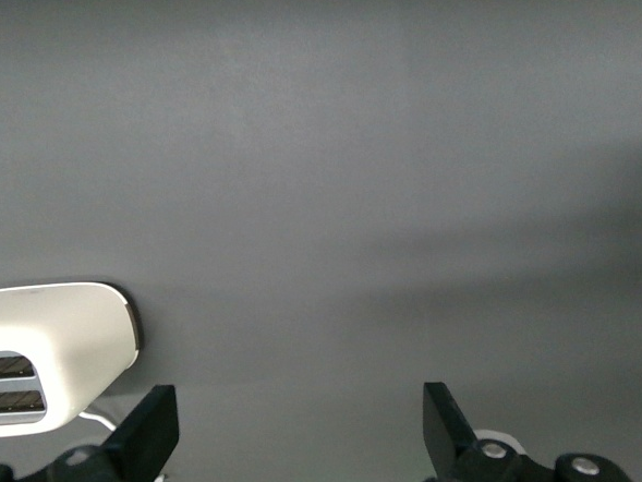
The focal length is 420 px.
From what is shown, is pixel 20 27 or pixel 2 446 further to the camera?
pixel 2 446

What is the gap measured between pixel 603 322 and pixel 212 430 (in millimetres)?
579

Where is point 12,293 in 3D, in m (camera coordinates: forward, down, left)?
(0.560, 0.070, 0.408)

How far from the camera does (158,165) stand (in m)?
0.547

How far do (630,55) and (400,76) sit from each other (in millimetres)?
263

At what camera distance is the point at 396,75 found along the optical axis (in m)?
0.504

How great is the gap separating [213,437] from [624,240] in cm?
63.8

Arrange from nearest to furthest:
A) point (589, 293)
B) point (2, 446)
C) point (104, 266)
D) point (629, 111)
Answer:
1. point (629, 111)
2. point (589, 293)
3. point (104, 266)
4. point (2, 446)

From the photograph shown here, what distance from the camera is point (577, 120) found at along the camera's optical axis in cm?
50.1

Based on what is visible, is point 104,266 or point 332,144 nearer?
point 332,144

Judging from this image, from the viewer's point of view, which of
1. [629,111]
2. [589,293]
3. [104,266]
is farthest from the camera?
[104,266]

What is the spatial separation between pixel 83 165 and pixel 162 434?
51.4cm

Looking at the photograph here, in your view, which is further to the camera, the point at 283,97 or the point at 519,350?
the point at 519,350

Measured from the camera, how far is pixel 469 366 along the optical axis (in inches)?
22.90

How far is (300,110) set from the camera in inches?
20.48

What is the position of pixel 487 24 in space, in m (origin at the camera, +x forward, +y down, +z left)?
(0.485, -0.249, -0.192)

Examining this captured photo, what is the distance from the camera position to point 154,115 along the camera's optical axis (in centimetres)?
53.3

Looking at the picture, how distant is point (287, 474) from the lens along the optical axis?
2.108ft

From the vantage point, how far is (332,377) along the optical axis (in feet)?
1.967

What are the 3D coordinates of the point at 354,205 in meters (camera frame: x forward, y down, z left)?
(0.542, -0.045, -0.043)

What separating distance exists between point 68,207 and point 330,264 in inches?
14.15

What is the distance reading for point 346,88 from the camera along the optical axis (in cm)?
51.1

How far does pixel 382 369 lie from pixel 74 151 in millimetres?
504
